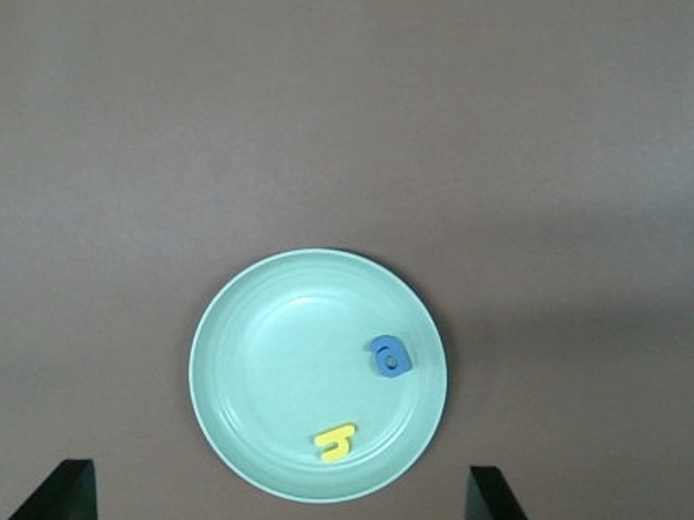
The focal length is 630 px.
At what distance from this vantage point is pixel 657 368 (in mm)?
501

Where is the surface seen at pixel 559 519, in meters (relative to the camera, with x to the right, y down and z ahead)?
(0.171, 0.209, 0.513)

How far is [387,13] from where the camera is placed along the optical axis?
49.1 cm

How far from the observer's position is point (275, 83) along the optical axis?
49.8 centimetres

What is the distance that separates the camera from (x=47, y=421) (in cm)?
52.4

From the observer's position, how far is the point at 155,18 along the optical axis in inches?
19.63

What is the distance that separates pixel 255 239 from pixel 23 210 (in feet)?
0.65

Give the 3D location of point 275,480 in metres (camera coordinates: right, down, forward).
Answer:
(-0.058, 0.176, 0.502)

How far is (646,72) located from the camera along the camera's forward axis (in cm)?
48.7

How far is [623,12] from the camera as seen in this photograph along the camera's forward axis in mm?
485

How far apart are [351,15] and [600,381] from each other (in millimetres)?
348

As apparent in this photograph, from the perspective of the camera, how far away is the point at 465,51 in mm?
491

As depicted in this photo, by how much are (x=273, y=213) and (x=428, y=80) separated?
16.0 cm

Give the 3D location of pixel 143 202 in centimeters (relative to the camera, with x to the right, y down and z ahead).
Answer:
(-16.6, -4.7, 50.9)

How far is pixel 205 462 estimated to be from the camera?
52.1cm

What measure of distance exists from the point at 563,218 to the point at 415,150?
127 millimetres

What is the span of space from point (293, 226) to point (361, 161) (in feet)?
0.25

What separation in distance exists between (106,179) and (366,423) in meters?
0.29
